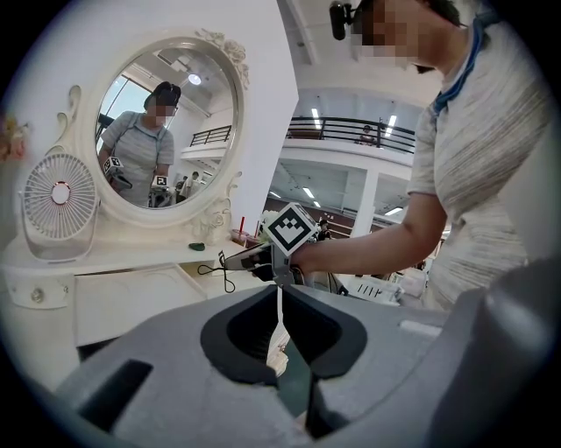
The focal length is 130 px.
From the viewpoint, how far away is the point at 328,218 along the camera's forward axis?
4301 millimetres

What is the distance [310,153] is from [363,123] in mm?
1544

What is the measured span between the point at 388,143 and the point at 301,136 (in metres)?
2.115

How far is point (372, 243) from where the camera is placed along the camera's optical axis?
0.208 metres

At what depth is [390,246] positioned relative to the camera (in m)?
0.193

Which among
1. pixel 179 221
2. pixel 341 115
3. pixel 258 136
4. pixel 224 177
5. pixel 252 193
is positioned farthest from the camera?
pixel 341 115

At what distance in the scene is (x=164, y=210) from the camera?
1.065 feet

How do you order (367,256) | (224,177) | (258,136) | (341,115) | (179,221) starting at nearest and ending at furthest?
(367,256) → (179,221) → (224,177) → (258,136) → (341,115)

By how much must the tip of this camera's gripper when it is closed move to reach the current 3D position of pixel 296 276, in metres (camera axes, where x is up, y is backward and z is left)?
(-0.049, -0.122, -0.021)

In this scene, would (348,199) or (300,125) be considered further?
(348,199)

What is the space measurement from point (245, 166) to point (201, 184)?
24.5 cm

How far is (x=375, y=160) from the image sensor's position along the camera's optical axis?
2076mm

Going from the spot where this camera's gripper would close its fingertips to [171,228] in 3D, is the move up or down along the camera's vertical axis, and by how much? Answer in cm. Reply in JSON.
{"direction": "up", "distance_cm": 3.1}

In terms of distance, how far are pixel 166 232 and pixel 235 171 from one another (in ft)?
1.135

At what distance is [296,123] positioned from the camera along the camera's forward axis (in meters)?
3.102

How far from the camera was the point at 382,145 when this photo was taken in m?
2.218

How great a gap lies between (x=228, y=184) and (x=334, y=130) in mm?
3285

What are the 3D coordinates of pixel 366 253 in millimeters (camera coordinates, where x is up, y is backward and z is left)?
(-56, -206, -151)

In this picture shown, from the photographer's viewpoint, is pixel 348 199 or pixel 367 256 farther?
pixel 348 199

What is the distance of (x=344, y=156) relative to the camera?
91.77 inches

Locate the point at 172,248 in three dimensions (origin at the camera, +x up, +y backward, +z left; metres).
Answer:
(-0.083, -0.331, 0.329)

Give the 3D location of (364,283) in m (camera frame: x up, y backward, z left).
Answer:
(-1.569, -2.833, -2.091)

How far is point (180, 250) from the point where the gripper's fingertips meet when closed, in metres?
0.395

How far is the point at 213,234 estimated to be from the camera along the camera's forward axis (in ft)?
1.670

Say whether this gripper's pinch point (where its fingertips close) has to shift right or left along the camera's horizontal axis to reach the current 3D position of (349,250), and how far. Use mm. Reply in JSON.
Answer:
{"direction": "right", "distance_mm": 113}

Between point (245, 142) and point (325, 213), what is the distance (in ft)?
13.742

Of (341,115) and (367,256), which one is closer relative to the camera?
(367,256)
